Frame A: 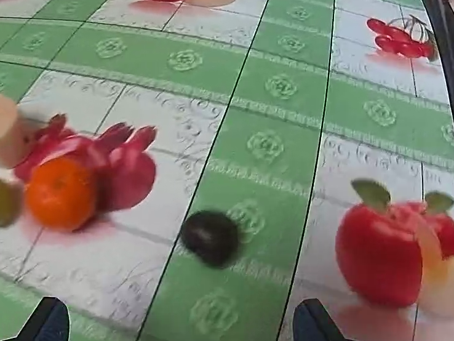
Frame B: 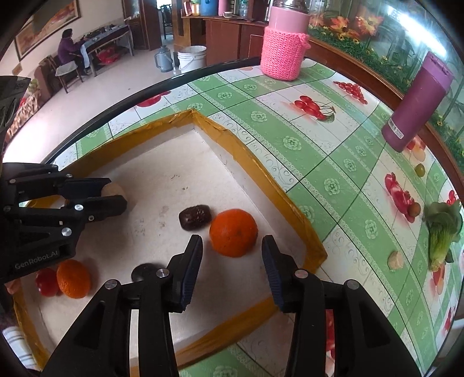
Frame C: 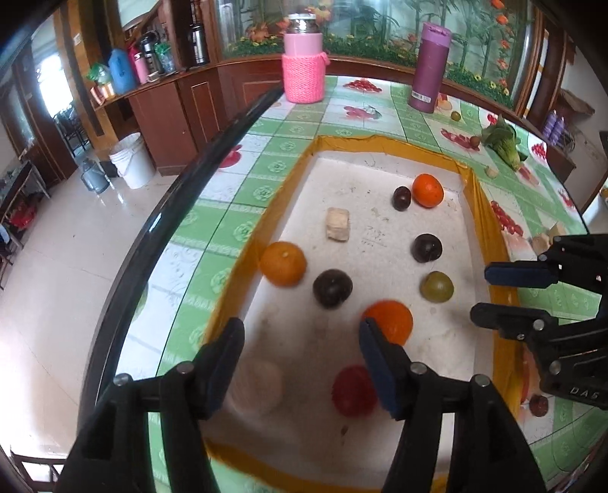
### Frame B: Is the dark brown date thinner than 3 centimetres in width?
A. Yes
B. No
A

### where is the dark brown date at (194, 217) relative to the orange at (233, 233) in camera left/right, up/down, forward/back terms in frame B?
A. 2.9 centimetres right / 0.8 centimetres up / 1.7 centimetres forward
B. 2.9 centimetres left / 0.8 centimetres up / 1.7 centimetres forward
B

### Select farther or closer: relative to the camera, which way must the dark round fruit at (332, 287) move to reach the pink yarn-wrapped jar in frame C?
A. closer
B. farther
B

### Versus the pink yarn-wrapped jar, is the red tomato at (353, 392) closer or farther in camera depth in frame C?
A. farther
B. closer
B

